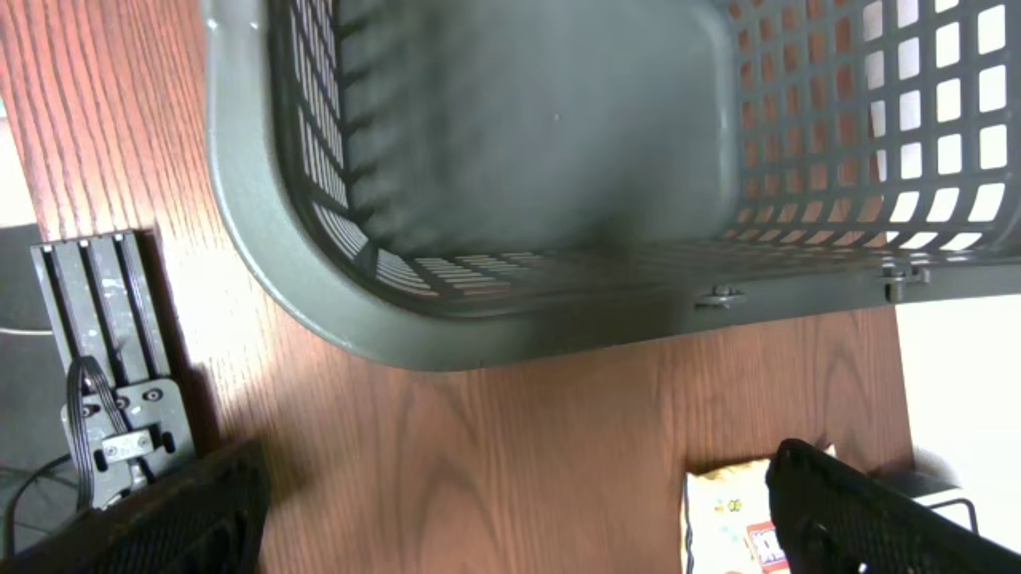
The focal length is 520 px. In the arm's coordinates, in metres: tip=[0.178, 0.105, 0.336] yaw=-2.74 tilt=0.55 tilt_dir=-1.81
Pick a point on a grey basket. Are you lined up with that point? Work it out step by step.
Grey basket: pixel (792, 188)
Where the gripper would land: (424, 382)
Error right in the image: about 0.344 m
Error up in the image: about 0.114 m
Image right, in the arm's axes = (cos(yaw), sin(yaw)) = (cos(-2.74), sin(-2.74)) = (-0.920, -0.391)
Image up, in the arm's axes = (-sin(yaw), cos(yaw)) = (0.391, -0.920)
Move = error right * image right + error up * image up = 0.344 * (-0.920, -0.391) + 0.114 * (0.391, -0.920) = (-0.272, -0.239) m
Goal = tip + move = (0.178, 0.105) + (-0.272, -0.239) = (-0.094, -0.134) m
Length of the move = sqrt((-0.272)^2 + (-0.239)^2) = 0.362 m
Lined up (within 0.02 m)? 0.362 >= 0.02, so no
